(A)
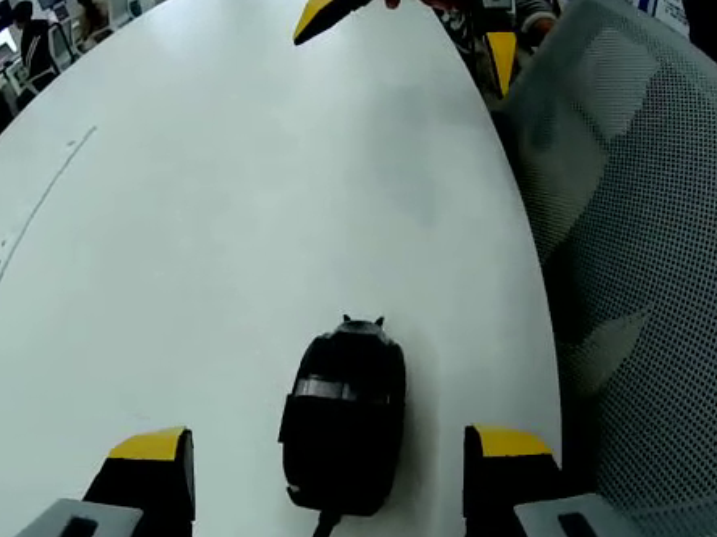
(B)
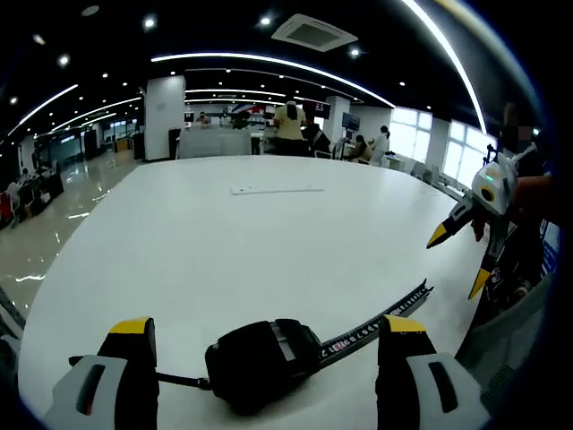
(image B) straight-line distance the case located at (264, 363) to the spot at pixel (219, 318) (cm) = 11.8
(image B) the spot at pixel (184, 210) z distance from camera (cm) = 39.9
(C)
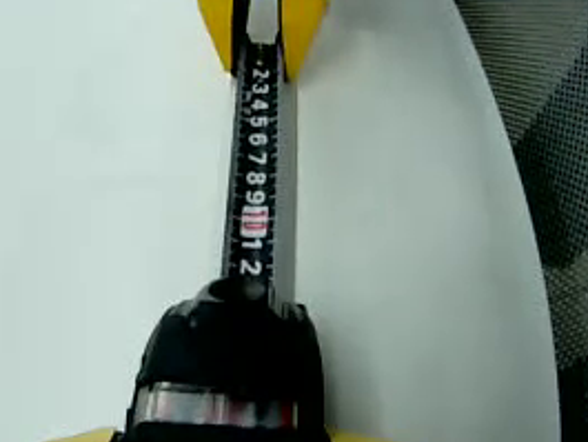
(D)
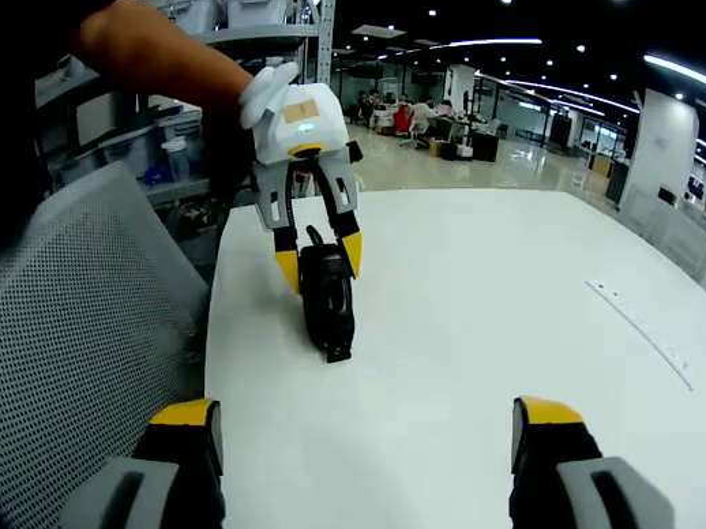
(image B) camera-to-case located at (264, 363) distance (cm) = 9.2
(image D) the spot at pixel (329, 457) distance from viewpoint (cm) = 18.4
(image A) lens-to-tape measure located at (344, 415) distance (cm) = 11.2
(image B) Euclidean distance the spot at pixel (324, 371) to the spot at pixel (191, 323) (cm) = 15.2
